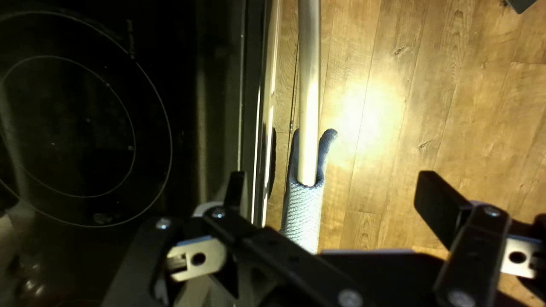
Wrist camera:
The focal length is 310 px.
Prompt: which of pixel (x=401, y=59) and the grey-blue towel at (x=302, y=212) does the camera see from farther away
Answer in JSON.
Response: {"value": "pixel (x=401, y=59)"}

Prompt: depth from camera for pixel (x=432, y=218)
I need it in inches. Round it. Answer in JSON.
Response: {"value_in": 6}

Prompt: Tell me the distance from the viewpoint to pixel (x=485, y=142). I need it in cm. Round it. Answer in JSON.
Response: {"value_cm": 117}

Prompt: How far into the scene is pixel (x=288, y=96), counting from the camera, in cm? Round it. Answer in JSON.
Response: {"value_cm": 119}

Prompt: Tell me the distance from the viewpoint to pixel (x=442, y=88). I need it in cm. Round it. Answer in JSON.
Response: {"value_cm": 112}

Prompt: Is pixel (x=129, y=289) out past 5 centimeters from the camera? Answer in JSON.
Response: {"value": true}

